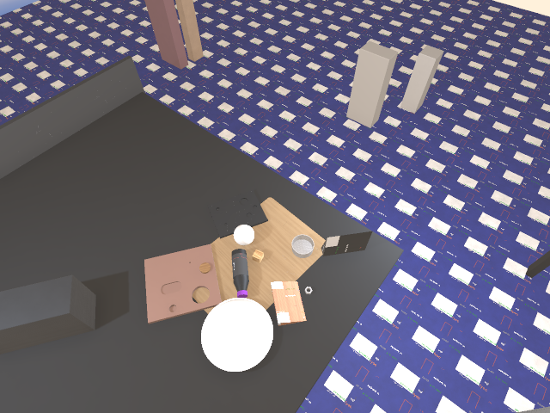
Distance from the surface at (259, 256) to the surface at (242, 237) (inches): 3.1
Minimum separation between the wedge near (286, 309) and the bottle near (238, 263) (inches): 2.5
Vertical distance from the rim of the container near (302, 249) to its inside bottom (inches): 1.0
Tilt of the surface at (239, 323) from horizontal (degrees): 0
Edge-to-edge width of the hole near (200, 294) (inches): 2.1
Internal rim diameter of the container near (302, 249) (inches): 2.6
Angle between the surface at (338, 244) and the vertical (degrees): 0
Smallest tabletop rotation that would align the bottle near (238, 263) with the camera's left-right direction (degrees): 82
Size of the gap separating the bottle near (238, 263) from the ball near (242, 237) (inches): 0.8
